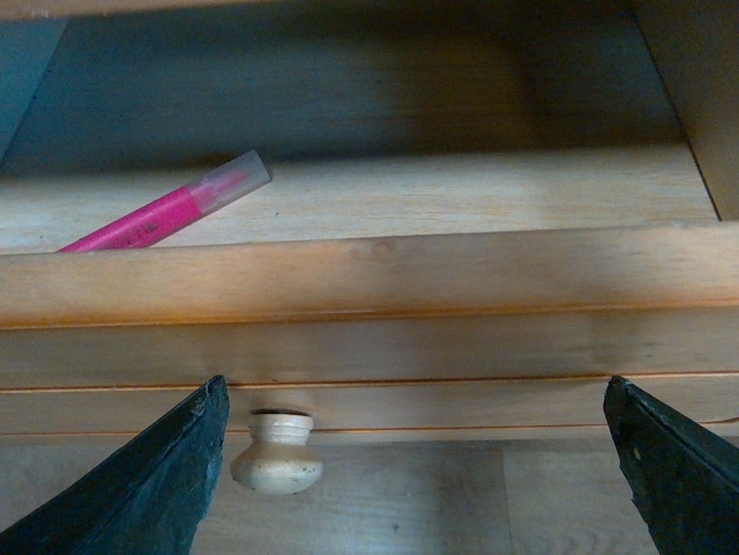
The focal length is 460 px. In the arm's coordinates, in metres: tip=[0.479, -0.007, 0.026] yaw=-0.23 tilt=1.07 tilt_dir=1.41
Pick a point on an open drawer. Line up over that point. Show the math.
Open drawer: pixel (381, 279)
Going straight down, the gripper lands at: (406, 386)
Error right in the image ≈ -0.002 m
Error up in the image ≈ 0.004 m
Image right, in the arm's axes = (cos(yaw), sin(yaw)) = (cos(-0.23), sin(-0.23)) = (0.974, -0.228)
Image up, in the arm's axes = (-sin(yaw), cos(yaw)) = (0.228, 0.974)
Move = error right × image right + error up × image up = -0.002 × (0.974, -0.228) + 0.004 × (0.228, 0.974) = (-0.001, 0.004) m
New position = tip + move = (0.479, -0.007) + (-0.001, 0.004) = (0.478, -0.003) m
Length of the move = √((-0.001)² + 0.004²) = 0.004 m
Lined up before moving (within 0.02 m)? 0.004 < 0.02, so yes
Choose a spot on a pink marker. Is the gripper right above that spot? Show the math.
Pink marker: pixel (163, 219)
Going straight down, the gripper lands at: (406, 386)
Error right in the image ≈ -0.102 m
Error up in the image ≈ 0.090 m
Image right, in the arm's axes = (cos(yaw), sin(yaw)) = (cos(-0.23), sin(-0.23)) = (0.974, -0.228)
Image up, in the arm's axes = (-sin(yaw), cos(yaw)) = (0.228, 0.974)
Move = error right × image right + error up × image up = -0.102 × (0.974, -0.228) + 0.090 × (0.228, 0.974) = (-0.079, 0.111) m
New position = tip + move = (0.479, -0.007) + (-0.079, 0.111) = (0.400, 0.104) m
Length of the move = √((-0.079)² + 0.111²) = 0.136 m
Lined up (within 0.02 m)? 0.136 ≥ 0.02, so no
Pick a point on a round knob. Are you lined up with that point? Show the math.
Round knob: pixel (278, 454)
Going straight down, the gripper lands at: (406, 386)
Error right in the image ≈ -0.031 m
Error up in the image ≈ -0.011 m
Image right, in the arm's axes = (cos(yaw), sin(yaw)) = (cos(-0.23), sin(-0.23)) = (0.974, -0.228)
Image up, in the arm's axes = (-sin(yaw), cos(yaw)) = (0.228, 0.974)
Move = error right × image right + error up × image up = -0.031 × (0.974, -0.228) + (-0.011) × (0.228, 0.974) = (-0.033, -0.004) m
New position = tip + move = (0.479, -0.007) + (-0.033, -0.004) = (0.446, -0.011) m
Length of the move = √((-0.033)² + (-0.004)²) = 0.033 m
Lined up (within 0.02 m)? 0.033 ≥ 0.02, so no
